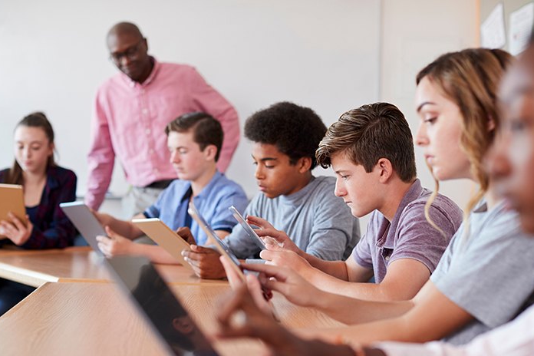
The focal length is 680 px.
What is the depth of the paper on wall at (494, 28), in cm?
354.3
